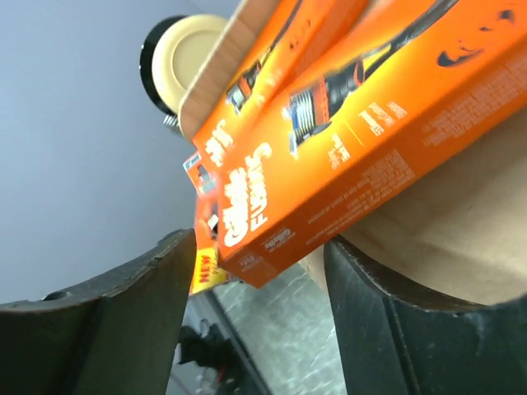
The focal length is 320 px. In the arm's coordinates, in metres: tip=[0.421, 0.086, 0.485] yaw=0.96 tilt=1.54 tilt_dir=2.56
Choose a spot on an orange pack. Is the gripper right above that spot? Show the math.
Orange pack: pixel (306, 168)
Spot straight below the gripper: (315, 264)
Offset right in the picture ≈ 0.038 m, ignoring height (the point only appears left of the landing spot because of the viewpoint)
Offset up in the picture ≈ 0.012 m
Picture right, in the arm's axes = (cos(yaw), sin(yaw)) = (cos(0.96), sin(0.96)) = (0.574, 0.819)
Picture up, in the arm's axes = (-sin(yaw), cos(yaw)) = (-0.819, 0.574)
Move = offset right × picture right + offset up × picture up = 0.038 × (0.574, 0.819) + 0.012 × (-0.819, 0.574) = (0.012, 0.038) m
Target = tip + move = (0.421, 0.086) + (0.012, 0.038) = (0.433, 0.124) m
Length of the move = √(0.012² + 0.038²) = 0.040 m
Lined up (within 0.02 m)? 0.040 ≥ 0.02, so no
